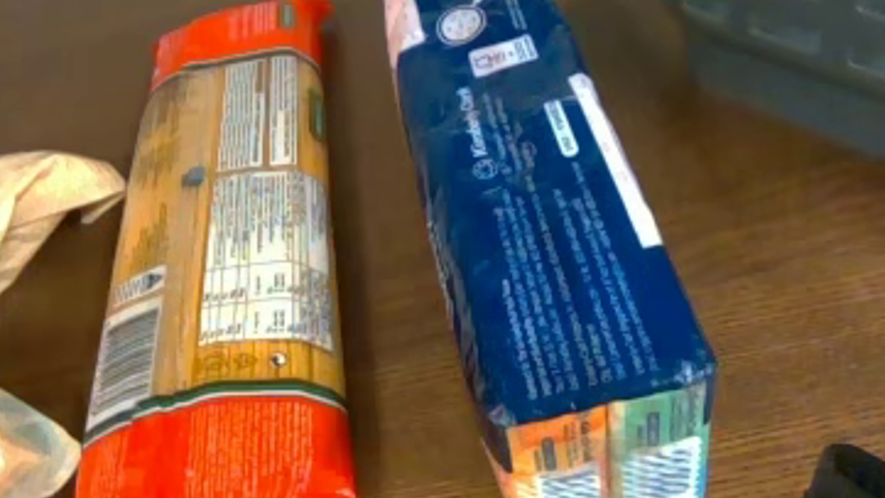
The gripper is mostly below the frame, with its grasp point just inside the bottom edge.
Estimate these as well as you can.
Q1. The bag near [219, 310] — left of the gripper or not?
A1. Yes

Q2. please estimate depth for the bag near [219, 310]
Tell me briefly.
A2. Approximately 26.5 cm.

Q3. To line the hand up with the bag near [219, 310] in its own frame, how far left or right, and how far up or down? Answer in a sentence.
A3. Shift 6.6 cm left and 7.4 cm down.

